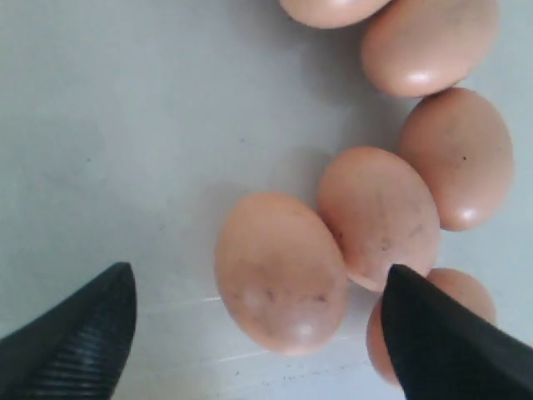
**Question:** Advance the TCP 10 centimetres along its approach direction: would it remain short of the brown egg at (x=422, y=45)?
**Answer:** no

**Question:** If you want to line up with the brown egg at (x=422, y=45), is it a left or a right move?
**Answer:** right

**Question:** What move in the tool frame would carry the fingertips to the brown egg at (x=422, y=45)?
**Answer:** 53 millimetres right, 67 millimetres up, 41 millimetres forward

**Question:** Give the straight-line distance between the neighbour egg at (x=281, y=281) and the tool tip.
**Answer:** 6 millimetres

